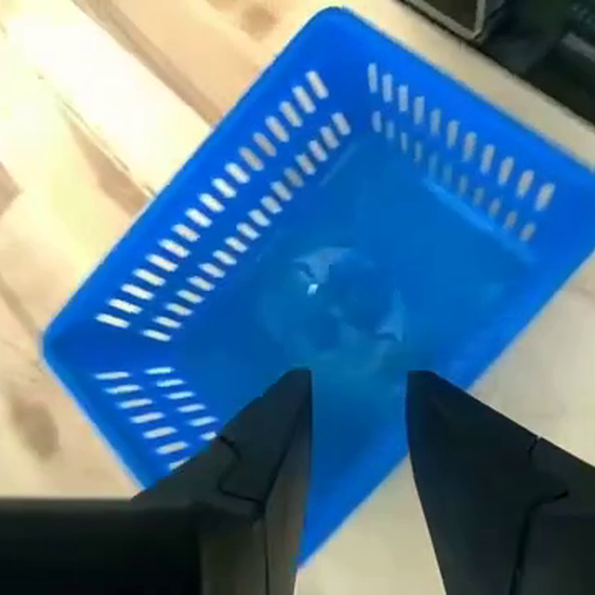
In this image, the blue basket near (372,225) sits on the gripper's right.
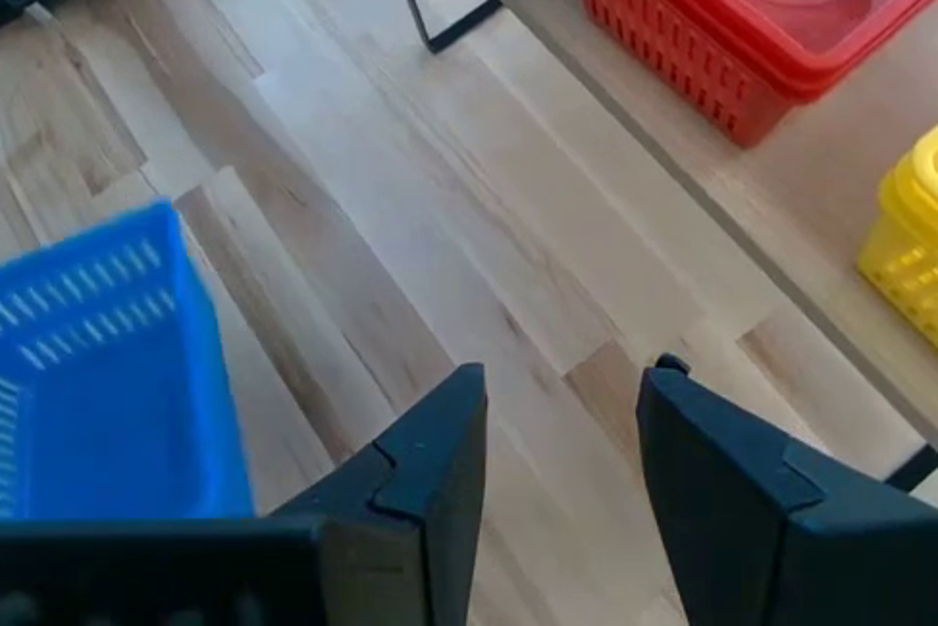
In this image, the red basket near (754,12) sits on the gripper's right.
